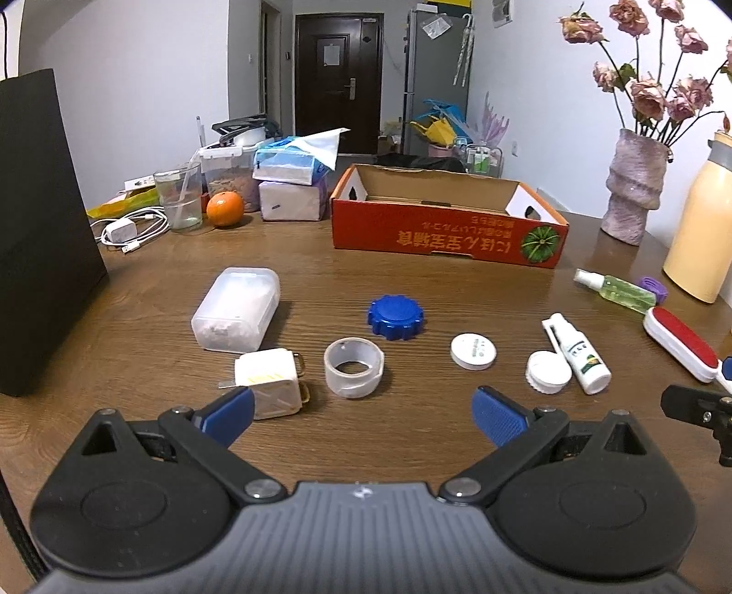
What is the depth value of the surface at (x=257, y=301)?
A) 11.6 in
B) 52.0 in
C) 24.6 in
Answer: A
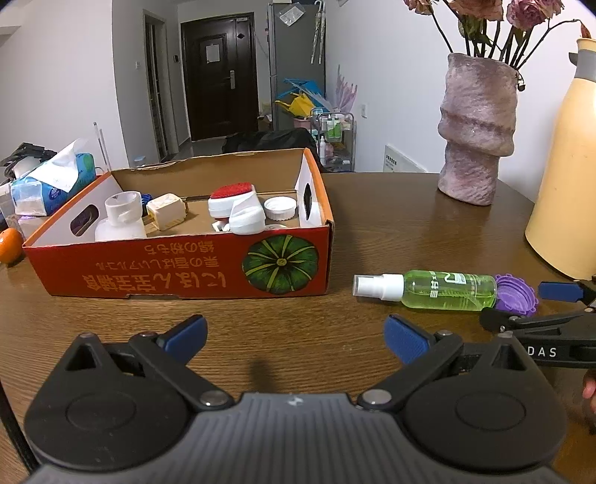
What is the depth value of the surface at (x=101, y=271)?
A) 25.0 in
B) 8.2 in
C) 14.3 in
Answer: B
